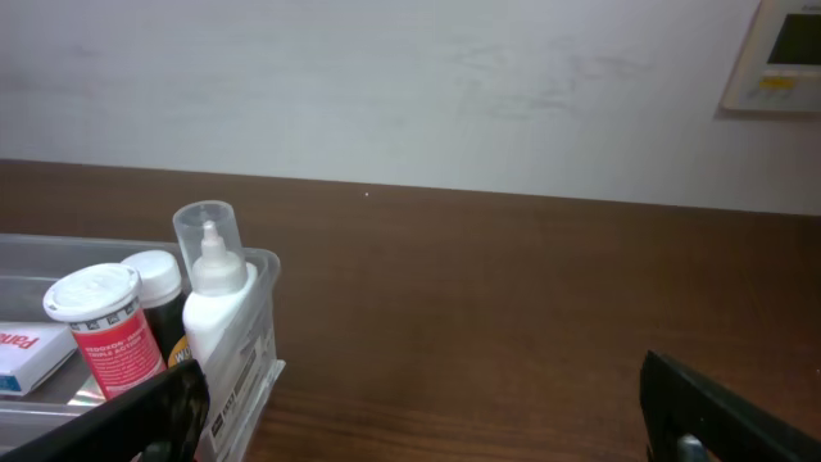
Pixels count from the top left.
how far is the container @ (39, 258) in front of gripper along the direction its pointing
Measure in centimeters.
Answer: About 18.2 cm.
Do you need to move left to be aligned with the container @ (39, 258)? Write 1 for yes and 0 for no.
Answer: 1
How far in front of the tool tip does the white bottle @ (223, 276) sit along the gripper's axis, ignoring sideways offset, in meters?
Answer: 0.124 m ahead.
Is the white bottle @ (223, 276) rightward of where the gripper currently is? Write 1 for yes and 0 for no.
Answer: 0
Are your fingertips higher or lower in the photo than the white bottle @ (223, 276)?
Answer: The fingertips are lower in the photo.
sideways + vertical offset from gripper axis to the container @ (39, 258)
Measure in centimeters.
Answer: Move the gripper 26.1 cm left and 6.8 cm down.
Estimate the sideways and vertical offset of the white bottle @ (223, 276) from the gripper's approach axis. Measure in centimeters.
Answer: Go 10.1 cm left and 4.7 cm down.
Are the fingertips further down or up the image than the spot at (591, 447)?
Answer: In the image, the fingertips appear further up.
